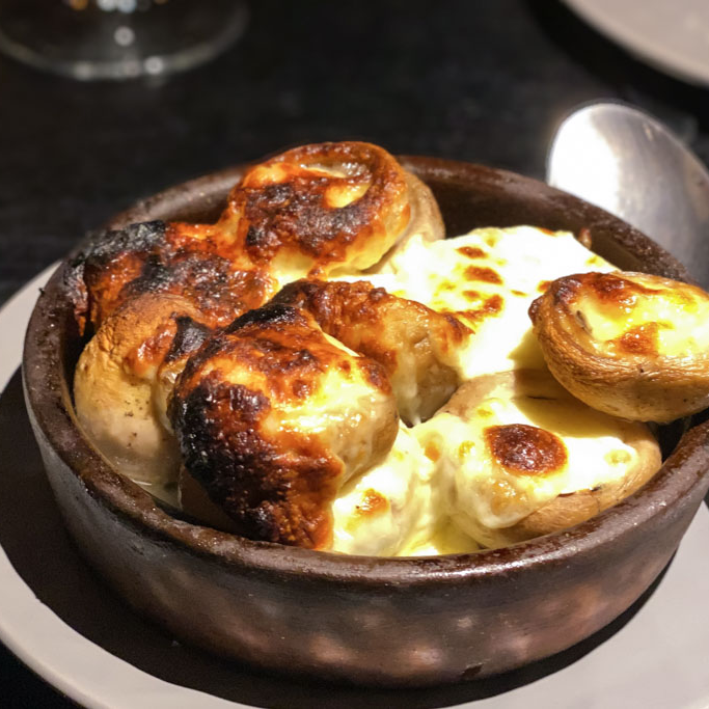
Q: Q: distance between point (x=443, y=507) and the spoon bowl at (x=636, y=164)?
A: approximately 0.176 m
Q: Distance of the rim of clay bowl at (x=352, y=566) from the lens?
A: approximately 0.329 m
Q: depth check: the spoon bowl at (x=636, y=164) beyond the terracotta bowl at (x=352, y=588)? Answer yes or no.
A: yes
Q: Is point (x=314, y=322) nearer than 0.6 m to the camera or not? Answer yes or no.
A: yes
